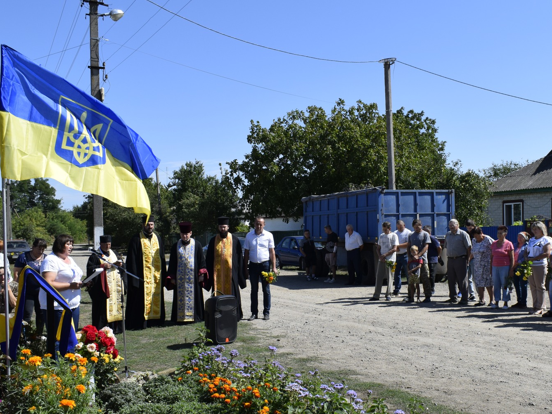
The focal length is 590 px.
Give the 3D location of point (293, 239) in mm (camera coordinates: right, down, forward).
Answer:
(785, 1407, 25667)

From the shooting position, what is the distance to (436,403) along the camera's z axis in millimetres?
5510

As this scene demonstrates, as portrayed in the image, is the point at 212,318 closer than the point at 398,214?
Yes

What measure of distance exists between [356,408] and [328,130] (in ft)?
87.4

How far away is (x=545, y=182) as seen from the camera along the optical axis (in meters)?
30.3

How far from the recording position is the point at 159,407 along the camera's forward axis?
15.4 feet

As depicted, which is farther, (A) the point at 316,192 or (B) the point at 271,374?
(A) the point at 316,192

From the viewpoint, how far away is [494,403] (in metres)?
5.44

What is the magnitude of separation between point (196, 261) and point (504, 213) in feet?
87.2

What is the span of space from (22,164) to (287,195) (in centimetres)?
2674

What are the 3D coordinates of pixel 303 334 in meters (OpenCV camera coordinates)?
(0.45, 2.06, 9.41)

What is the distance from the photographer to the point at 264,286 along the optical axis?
36.2ft

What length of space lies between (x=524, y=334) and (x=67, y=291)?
6.70 metres

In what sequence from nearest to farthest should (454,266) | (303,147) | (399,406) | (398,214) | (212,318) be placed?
(399,406) < (212,318) < (454,266) < (398,214) < (303,147)

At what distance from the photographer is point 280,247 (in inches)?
1031

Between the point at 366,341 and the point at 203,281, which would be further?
the point at 203,281

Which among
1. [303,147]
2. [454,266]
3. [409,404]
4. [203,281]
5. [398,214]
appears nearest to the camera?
[409,404]

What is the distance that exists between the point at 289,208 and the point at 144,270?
2213 centimetres

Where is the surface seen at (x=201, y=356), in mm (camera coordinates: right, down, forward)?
(-727, 1467, 5784)

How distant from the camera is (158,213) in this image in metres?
50.1

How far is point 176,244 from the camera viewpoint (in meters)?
10.9

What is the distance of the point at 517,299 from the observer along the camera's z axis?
1179cm

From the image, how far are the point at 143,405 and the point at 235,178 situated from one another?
29245 millimetres
